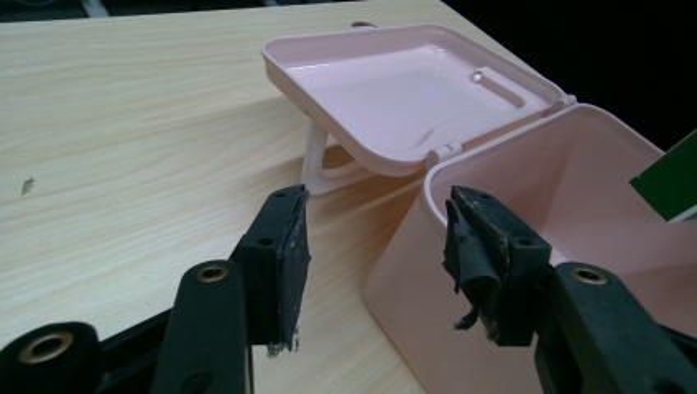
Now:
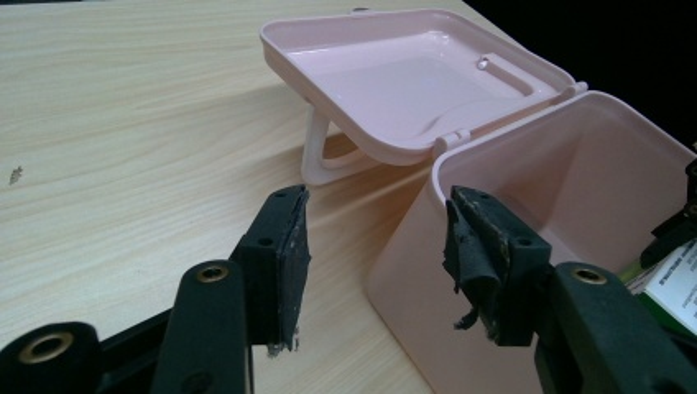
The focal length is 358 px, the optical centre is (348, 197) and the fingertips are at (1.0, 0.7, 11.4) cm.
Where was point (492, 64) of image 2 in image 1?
[485, 77]
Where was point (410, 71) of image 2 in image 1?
[406, 84]
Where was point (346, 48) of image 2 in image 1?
[344, 62]
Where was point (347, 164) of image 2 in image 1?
[345, 175]
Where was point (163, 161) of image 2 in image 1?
[168, 172]
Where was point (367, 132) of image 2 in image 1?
[363, 145]
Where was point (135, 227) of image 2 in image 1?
[141, 235]
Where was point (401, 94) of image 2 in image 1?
[397, 107]
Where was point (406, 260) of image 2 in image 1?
[402, 266]
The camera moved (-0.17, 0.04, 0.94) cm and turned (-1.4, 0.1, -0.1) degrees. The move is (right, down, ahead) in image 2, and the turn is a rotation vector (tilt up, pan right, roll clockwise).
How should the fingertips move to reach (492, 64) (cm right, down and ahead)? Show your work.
In image 1: (485, 77)
Lens distortion: small
Corrected for the turn = (485, 77) rotated by (1.4, -0.1, 0.1) degrees = (486, 68)
Parallax in x = 486 - 492 = -6 px, too small to triangulate
Depth: about 31.9 cm
Right of the camera = (x - centre x) * depth / focal length = (492 - 348) * 31.9 / 358 = 12.8 cm
Down from the camera = (y - centre y) * depth / focal length = (64 - 197) * 31.9 / 358 = -11.9 cm
Offset = (right, down, depth) - fingertips = (12.8, -11.9, 31.9) - (1.0, 0.7, 11.4) = (11.8, -12.6, 20.5) cm
Is that point where the fingertips would close? no
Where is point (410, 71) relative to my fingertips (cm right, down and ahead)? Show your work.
In image 1: (406, 84)
Lens distortion: small
Corrected for the turn = (406, 84) rotated by (1.4, -0.1, 0.1) degrees = (406, 74)
Parallax in x = 406 - 410 = -4 px, too small to triangulate
Depth: about 29.4 cm
Right of the camera = (x - centre x) * depth / focal length = (410 - 348) * 29.4 / 358 = 5.1 cm
Down from the camera = (y - centre y) * depth / focal length = (71 - 197) * 29.4 / 358 = -10.3 cm
Offset = (right, down, depth) - fingertips = (5.1, -10.3, 29.4) - (1.0, 0.7, 11.4) = (4.1, -11.0, 18.0) cm
Is that point where the fingertips would close? no
